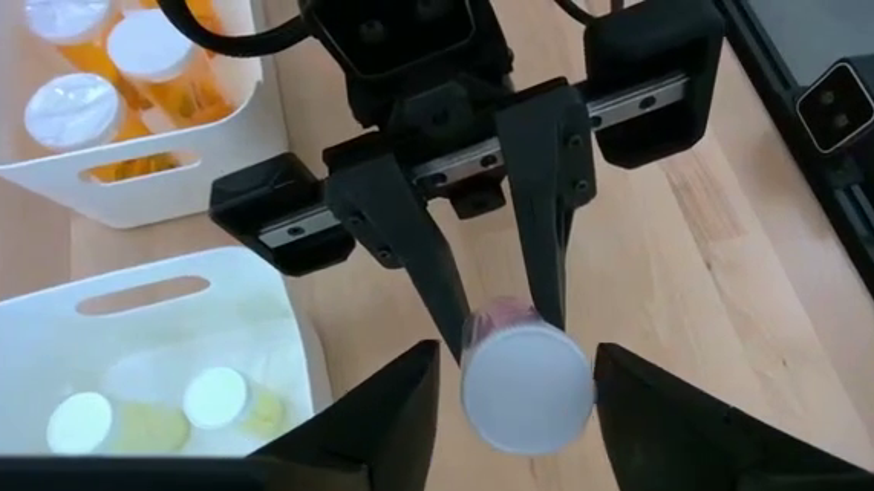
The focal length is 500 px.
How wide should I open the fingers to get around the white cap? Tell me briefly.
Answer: Somewhere near 1.0in.
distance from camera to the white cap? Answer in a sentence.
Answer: It's about 3.8in away.
